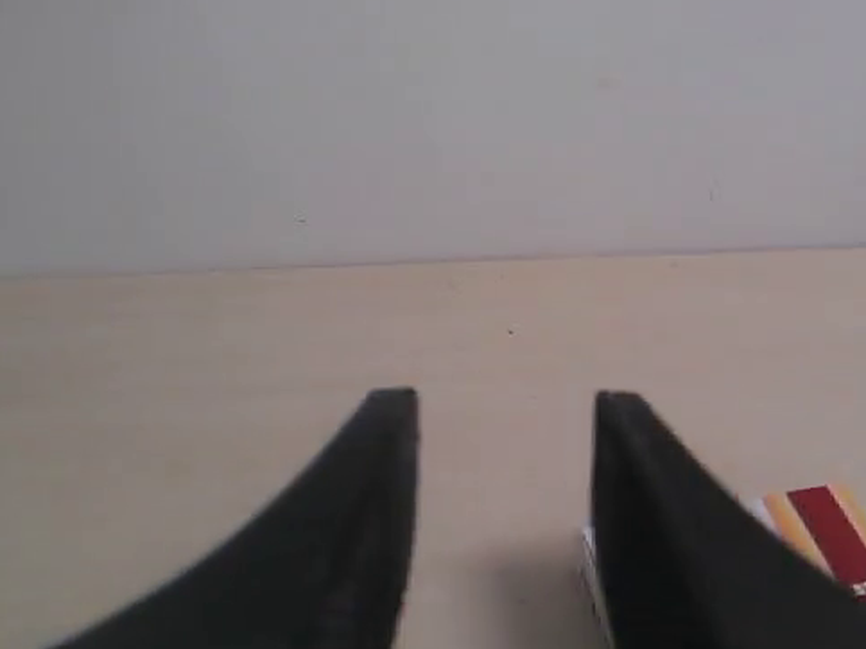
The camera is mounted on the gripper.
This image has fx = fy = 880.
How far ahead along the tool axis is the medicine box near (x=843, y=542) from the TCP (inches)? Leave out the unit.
7.7
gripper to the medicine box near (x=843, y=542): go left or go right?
right
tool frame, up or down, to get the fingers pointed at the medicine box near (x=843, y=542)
down
